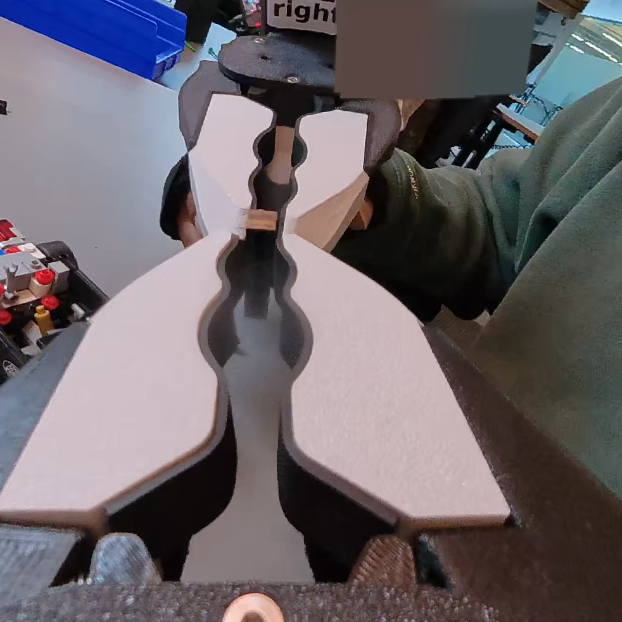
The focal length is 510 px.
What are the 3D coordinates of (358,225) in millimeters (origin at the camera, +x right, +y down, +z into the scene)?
(25, -54, 313)

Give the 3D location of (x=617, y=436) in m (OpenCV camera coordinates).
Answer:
(0.122, 0.050, 0.228)

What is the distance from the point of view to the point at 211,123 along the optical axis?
0.19 metres

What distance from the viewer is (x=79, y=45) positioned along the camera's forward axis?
666 millimetres

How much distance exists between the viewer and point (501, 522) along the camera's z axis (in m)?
0.07

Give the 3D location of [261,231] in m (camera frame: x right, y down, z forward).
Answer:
(-0.016, -0.023, 0.142)

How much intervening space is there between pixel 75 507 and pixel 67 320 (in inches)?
7.94

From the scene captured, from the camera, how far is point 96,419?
7.3cm

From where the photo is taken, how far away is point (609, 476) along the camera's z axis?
0.736 feet

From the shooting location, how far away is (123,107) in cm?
50.9

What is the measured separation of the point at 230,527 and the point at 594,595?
0.564 feet

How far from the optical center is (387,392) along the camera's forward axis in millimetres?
83

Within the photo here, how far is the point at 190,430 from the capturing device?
0.241ft

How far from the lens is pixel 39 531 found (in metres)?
0.06
